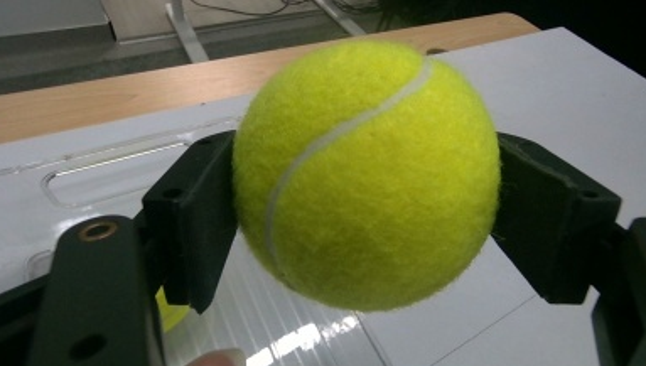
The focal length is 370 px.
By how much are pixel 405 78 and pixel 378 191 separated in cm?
2.6

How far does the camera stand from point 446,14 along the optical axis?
1.529m

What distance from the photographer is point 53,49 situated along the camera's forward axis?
1533 millimetres

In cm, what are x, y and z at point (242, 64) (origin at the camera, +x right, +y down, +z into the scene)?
(-9.9, -14.5, 45.6)

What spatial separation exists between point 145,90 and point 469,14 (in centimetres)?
145.4

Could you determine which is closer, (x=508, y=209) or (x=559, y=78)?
(x=508, y=209)

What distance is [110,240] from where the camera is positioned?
72mm

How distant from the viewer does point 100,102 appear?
38.4 centimetres

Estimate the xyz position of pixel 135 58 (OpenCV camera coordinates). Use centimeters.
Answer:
(-78.2, -52.2, 156.5)

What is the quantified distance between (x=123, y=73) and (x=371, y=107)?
167.7 cm

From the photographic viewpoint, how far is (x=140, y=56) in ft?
5.185

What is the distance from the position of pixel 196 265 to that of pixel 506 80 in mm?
492

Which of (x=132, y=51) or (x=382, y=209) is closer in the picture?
(x=382, y=209)

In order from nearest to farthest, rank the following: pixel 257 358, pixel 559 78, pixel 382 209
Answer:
pixel 382 209
pixel 257 358
pixel 559 78

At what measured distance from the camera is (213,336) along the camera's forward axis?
0.223m

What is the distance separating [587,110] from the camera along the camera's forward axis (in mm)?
445

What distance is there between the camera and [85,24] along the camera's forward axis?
1.622 meters
